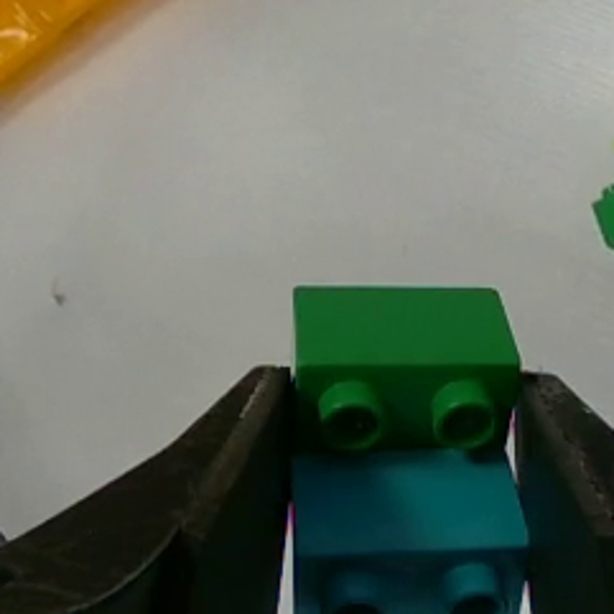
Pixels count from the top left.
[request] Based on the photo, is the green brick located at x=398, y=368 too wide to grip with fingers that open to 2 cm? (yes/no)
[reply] yes
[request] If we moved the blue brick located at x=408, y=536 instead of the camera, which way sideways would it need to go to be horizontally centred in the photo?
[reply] left
